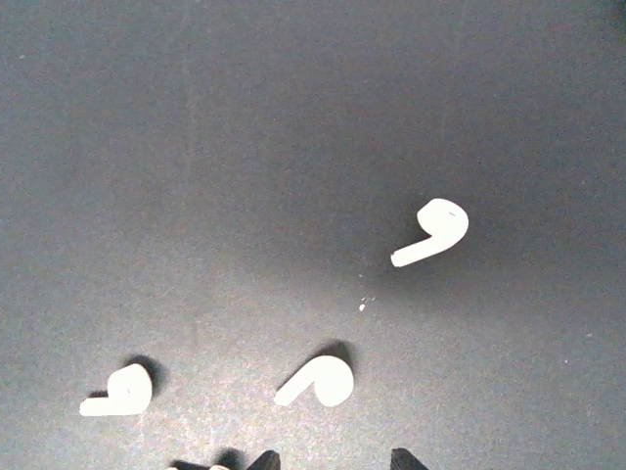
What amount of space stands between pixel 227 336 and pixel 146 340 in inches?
1.32

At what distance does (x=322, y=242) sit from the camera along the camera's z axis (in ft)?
0.55

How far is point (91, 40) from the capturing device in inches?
6.81

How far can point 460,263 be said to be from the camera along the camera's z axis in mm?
164

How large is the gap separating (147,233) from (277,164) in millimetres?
59

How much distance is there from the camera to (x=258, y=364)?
17.0 cm

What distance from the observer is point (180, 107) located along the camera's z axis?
171mm

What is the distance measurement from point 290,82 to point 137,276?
0.10 metres

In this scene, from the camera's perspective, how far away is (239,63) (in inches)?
6.65

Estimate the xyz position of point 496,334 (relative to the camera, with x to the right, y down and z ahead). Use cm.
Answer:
(7.2, 3.9, 16.3)

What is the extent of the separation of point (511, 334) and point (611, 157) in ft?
0.26

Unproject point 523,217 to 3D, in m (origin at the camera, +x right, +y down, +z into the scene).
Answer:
(0.082, -0.007, 0.162)

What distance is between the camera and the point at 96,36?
0.567 feet

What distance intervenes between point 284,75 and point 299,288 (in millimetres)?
84

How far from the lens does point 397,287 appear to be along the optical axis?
0.17m

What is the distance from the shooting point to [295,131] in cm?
16.8

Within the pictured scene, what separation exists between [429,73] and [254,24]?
0.07m

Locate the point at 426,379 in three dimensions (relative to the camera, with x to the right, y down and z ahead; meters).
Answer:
(0.045, 0.057, 0.165)
